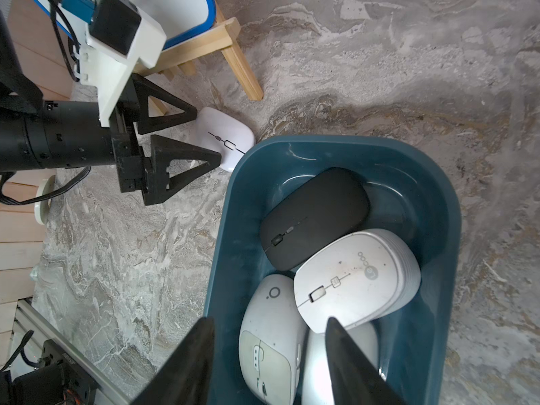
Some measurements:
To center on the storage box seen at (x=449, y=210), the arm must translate right.
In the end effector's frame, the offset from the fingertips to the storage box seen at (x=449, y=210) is 4.0 inches right, 1.0 inches up and 2.0 inches forward.
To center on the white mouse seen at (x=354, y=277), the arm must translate right.
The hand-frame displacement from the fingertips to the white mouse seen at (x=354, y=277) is 2.5 inches right, 1.5 inches down and 2.7 inches forward.
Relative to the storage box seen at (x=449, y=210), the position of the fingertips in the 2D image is lower.
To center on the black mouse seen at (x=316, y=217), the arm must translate right.
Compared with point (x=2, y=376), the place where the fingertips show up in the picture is higher.
